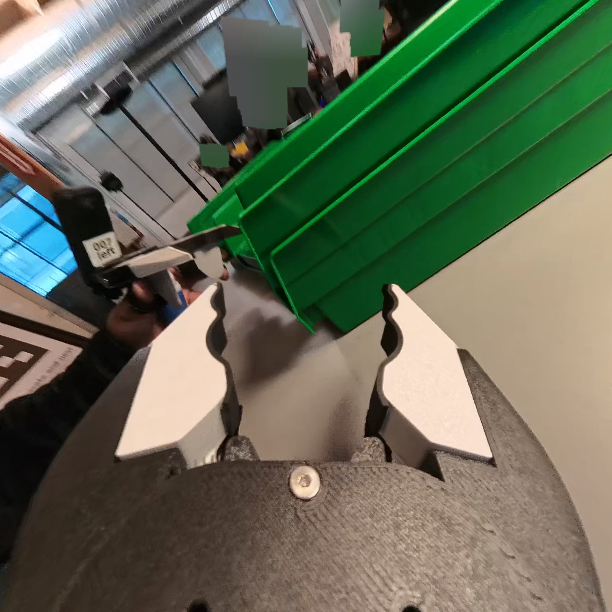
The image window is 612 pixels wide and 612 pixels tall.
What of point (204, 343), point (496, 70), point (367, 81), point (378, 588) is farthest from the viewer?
point (367, 81)

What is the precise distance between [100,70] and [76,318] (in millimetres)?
3682

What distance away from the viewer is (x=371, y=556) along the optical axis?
4.2cm

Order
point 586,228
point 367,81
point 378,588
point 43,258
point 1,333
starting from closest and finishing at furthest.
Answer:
point 378,588, point 586,228, point 367,81, point 1,333, point 43,258

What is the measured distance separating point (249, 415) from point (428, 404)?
183mm

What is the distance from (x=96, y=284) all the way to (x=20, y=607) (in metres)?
0.333

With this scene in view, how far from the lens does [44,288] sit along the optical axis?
170.20 inches

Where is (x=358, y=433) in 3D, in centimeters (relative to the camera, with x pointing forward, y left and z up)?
(15.9, -3.3, -7.9)

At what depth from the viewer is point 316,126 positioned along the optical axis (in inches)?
7.89

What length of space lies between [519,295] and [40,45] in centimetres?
519.0

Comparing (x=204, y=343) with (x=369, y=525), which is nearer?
(x=369, y=525)

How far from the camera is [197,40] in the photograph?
193.83 inches

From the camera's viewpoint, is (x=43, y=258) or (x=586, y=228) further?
(x=43, y=258)

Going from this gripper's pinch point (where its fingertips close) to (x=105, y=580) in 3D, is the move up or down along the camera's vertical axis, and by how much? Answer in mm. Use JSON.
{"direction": "down", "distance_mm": 56}

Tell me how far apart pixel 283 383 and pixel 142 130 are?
3.526 metres

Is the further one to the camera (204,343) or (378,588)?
(204,343)

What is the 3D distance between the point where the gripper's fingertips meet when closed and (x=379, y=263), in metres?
0.062

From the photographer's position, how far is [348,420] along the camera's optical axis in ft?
0.551

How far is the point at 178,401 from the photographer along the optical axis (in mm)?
69

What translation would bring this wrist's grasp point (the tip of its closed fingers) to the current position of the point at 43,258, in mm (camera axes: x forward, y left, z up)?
(4169, 4411, 793)

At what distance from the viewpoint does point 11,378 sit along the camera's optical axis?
50.3 cm

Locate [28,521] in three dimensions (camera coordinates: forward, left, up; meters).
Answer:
(0.047, 0.051, -0.040)

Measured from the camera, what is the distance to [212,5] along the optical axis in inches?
176.83

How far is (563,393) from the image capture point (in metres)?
0.118

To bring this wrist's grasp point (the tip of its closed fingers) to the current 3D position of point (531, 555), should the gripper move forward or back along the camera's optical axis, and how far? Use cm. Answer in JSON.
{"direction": "back", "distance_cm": 10.7}

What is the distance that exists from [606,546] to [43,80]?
18.684 feet

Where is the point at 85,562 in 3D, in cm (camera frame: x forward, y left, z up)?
(4.3, 3.7, -4.3)
